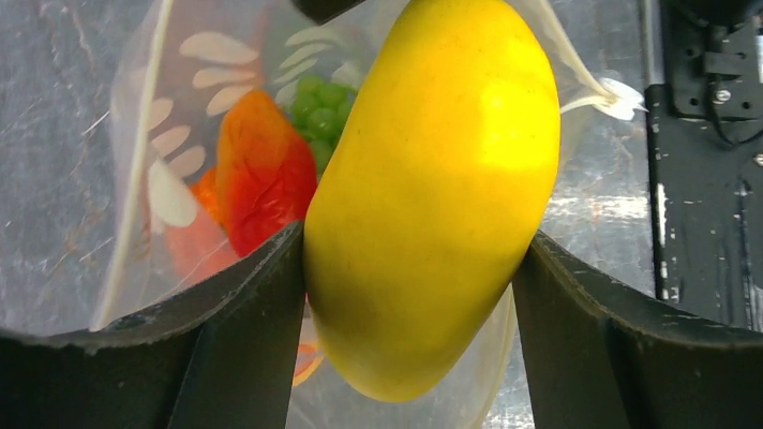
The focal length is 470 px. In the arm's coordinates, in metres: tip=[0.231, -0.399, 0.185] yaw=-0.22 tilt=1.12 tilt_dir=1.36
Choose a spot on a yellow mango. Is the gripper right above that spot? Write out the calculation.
Yellow mango: pixel (429, 204)
Where the gripper would land: (412, 230)
Error right in the picture ≈ 0.004 m
Error up in the picture ≈ 0.000 m
Picture right, in the arm's axes = (cos(yaw), sin(yaw)) = (cos(-0.22), sin(-0.22)) = (0.976, -0.218)
Picture up, in the arm's axes = (-sin(yaw), cos(yaw)) = (0.218, 0.976)
Move = error right * picture right + error up * picture up = 0.004 * (0.976, -0.218) + 0.000 * (0.218, 0.976) = (0.004, -0.001) m
Goal = tip + move = (0.231, -0.399) + (0.004, -0.001) = (0.235, -0.400) m
Distance to move = sqrt(0.004^2 + (-0.001)^2) = 0.004 m
Lined up (within 0.02 m)? 0.004 < 0.02, so yes
